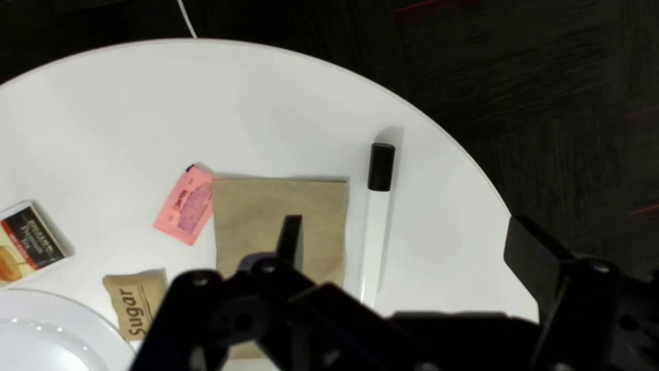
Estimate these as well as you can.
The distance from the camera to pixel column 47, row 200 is 287 millimeters.
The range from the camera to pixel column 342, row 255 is 322 millimeters.
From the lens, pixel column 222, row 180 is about 293 millimeters away.
